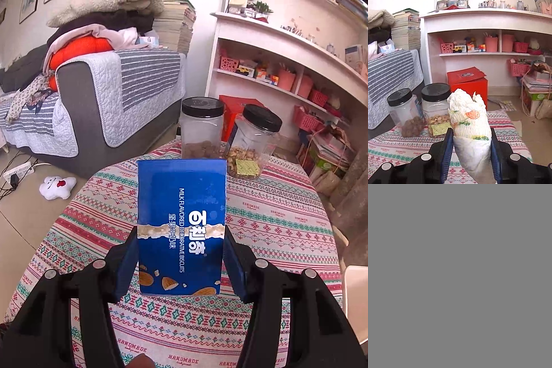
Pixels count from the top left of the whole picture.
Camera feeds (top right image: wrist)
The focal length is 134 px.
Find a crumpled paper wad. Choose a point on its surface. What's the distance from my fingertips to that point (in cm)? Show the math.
Where the fingertips would meet: at (473, 136), depth ~ 12.9 cm
Crumpled paper wad: at (470, 131), depth ~ 10.2 cm
Forward = object depth - fingertip depth = 10.2 - 12.9 = -2.7 cm
Right of the fingertips ~ -0.2 cm
Down from the fingertips ~ -1.1 cm
Total distance = sqrt(forward**2 + right**2 + down**2) = sqrt((-2.7)**2 + (-0.2)**2 + (-1.1)**2) = 2.9 cm
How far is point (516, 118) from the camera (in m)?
0.96
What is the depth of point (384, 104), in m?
0.65
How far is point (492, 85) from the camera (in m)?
1.30
